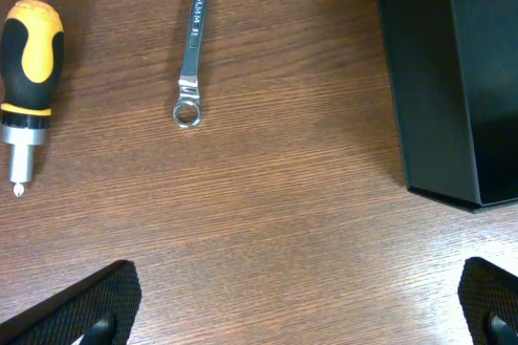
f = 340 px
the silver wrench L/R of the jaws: Left
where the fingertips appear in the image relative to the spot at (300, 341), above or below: Above
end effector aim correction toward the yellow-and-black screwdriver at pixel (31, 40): 15.4 centimetres to the left; 4.7 centimetres up
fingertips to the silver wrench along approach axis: 14.7 centimetres
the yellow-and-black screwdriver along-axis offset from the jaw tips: 13.1 centimetres
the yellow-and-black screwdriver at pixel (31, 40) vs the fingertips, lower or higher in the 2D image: Higher
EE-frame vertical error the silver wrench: 1.1 centimetres up
